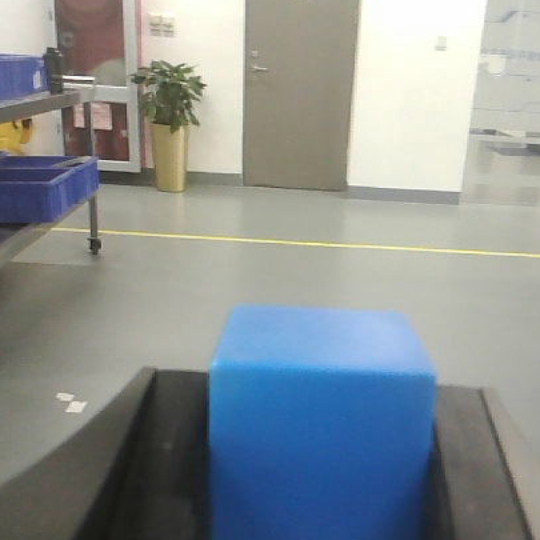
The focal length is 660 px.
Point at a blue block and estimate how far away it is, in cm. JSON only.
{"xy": [323, 394], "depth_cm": 9.1}
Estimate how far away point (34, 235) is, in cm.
259.6
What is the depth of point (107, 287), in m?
3.049
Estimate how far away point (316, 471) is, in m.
0.095
